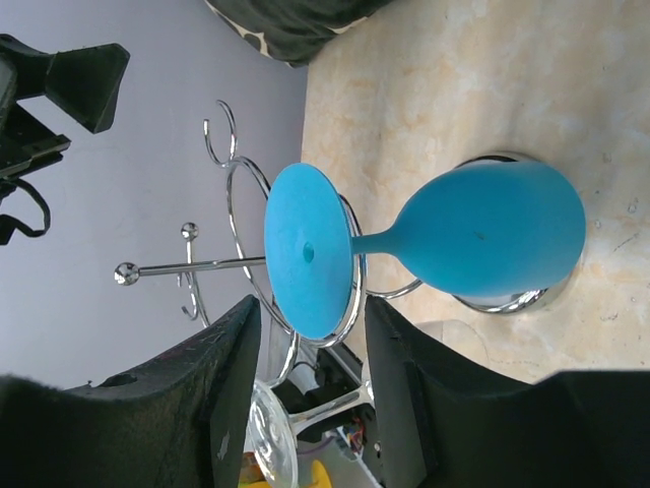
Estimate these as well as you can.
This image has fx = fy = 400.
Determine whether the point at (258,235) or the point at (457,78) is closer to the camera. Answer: the point at (457,78)
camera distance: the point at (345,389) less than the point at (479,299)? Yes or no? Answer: no
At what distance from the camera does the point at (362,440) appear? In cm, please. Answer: 57.5 centimeters
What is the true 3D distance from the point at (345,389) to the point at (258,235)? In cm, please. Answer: 33.5 centimeters
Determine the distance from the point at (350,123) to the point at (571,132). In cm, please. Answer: 30.3 centimeters
